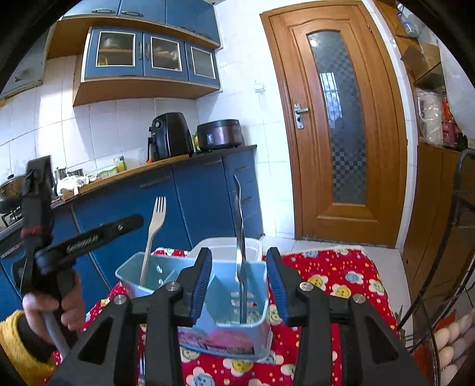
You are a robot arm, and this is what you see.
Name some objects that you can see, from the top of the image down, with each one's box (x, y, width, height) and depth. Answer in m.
1. brown wooden door: [268, 1, 138, 245], 0.966 m
2. blue wall cabinet: [185, 42, 35, 45], 1.086 m
3. black air fryer: [148, 112, 46, 50], 0.922 m
4. dark rice cooker: [197, 119, 46, 32], 1.146 m
5. blue wall cabinet: [173, 157, 62, 90], 0.951 m
6. blue wall cabinet: [75, 170, 115, 117], 0.636 m
7. beige fork: [139, 197, 27, 89], 0.257 m
8. white plastic container: [187, 237, 76, 24], 0.363 m
9. light blue plastic basket: [116, 252, 157, 109], 0.157 m

